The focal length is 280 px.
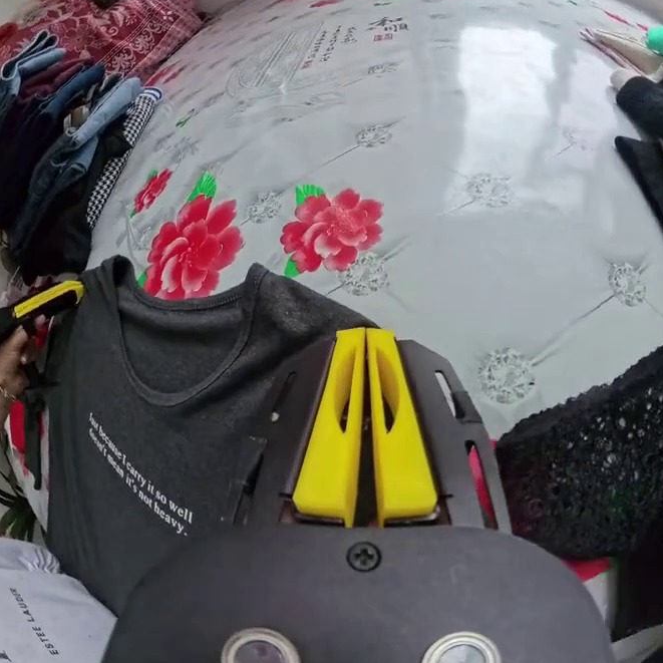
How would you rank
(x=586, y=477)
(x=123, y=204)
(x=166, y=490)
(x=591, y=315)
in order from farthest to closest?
1. (x=123, y=204)
2. (x=166, y=490)
3. (x=591, y=315)
4. (x=586, y=477)

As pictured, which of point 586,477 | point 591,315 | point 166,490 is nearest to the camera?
point 586,477

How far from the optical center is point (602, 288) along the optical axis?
12.0 centimetres

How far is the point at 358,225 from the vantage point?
0.610ft

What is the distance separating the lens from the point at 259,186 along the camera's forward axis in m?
0.231

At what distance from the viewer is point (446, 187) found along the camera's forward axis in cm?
17.0

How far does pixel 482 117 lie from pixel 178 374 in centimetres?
33.0

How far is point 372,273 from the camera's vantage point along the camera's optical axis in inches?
6.84

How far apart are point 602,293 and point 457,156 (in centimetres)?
13.8

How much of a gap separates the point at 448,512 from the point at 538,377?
0.373 feet

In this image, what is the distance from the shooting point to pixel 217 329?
0.679 feet

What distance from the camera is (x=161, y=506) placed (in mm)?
190

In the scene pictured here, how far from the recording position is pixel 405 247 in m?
0.170

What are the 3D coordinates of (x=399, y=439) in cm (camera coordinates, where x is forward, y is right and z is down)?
(7.0, 1.8, 2.9)

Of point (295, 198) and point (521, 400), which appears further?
point (295, 198)

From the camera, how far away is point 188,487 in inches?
7.23

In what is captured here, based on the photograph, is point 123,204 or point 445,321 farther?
point 123,204

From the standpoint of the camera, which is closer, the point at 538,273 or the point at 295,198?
the point at 538,273

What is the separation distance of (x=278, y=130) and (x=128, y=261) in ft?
0.710

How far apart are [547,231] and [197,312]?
263 millimetres

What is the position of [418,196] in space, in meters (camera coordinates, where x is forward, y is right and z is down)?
(0.176, 0.059, -0.094)

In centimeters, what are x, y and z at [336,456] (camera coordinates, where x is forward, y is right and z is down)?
(6.8, 0.1, 3.2)

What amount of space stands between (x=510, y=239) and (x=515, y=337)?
0.063 metres
